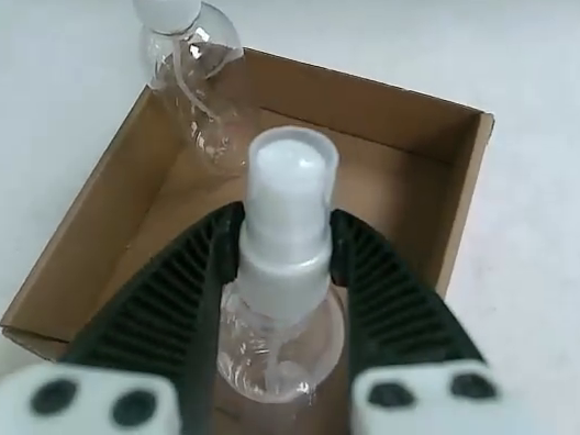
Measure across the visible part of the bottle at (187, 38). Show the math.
Physical size ≈ 3.8 cm
Edges: (141, 49), (234, 28)
Size in pixels = √((234 - 141)² + (49 - 28)²) = 95 px
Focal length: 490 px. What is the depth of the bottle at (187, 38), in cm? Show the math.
Depth = focal length · physical size / size in pixels = 490 · 3.8 / 95 = 19.6 cm
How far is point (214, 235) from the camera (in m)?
0.122
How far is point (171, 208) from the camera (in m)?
0.259
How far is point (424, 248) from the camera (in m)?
0.237
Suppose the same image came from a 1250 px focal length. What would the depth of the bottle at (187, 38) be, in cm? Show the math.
Depth = focal length · physical size / size in pixels = 1250 · 3.8 / 95 = 50.0 cm
